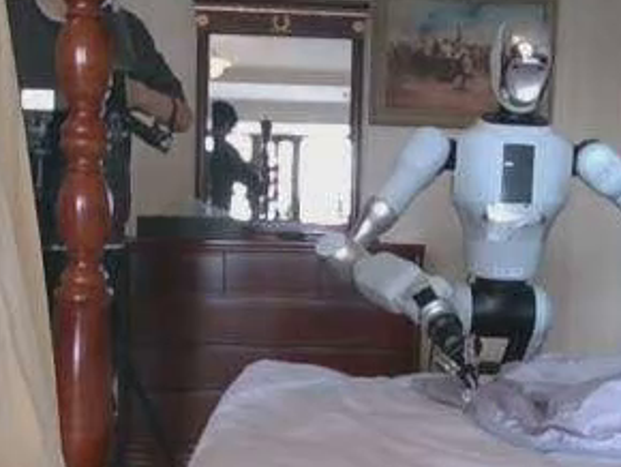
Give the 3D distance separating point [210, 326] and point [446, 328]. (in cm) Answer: 185 cm.
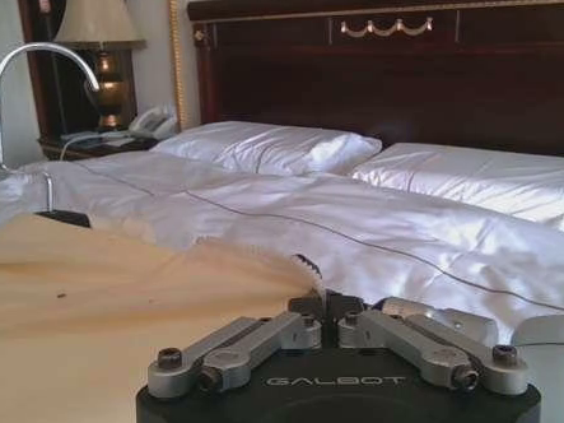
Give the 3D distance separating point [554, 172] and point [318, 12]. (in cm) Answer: 104 cm.
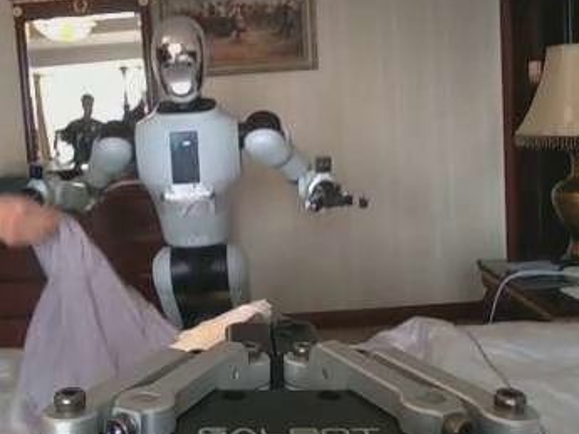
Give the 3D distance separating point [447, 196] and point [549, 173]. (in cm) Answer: 52 cm.
